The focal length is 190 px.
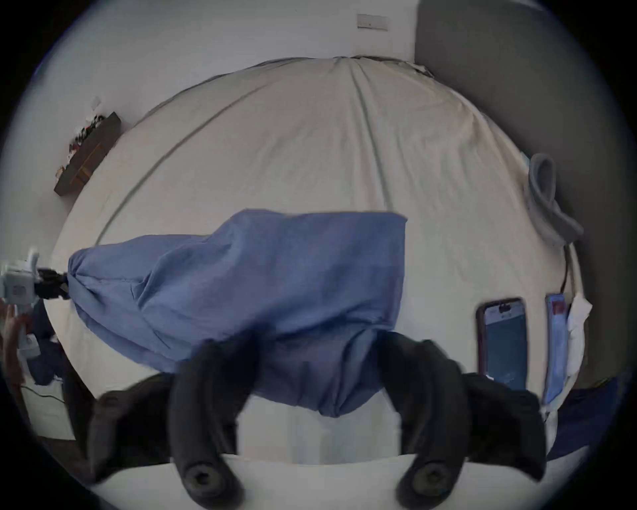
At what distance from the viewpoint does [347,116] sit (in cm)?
27.5

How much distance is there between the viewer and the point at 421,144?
0.233 meters

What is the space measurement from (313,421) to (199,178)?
0.330 m

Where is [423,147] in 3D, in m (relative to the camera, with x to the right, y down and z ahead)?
(0.160, -0.164, 0.229)

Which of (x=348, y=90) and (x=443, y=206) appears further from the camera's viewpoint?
(x=348, y=90)

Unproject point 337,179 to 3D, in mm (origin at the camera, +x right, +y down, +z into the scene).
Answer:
(22, -89, 209)

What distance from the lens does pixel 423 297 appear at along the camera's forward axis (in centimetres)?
14.6

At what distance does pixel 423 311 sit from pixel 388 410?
3.50 inches

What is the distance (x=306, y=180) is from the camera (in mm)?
211

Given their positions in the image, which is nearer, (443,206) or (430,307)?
(430,307)

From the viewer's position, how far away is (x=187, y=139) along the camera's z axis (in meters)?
0.305

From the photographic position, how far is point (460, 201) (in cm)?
18.5

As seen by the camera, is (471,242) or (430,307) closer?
(430,307)

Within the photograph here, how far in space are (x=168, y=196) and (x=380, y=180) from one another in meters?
0.312

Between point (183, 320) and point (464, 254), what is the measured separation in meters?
0.322

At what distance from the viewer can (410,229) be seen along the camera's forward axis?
17.3cm

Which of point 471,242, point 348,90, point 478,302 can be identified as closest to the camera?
point 478,302

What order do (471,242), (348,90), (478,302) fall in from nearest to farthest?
(478,302) < (471,242) < (348,90)

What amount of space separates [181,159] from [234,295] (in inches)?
11.78

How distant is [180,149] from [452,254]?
1.632ft

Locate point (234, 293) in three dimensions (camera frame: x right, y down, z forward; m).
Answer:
(-0.087, 0.039, 0.180)

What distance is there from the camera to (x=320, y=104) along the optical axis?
305 mm

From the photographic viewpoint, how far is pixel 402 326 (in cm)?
13.9
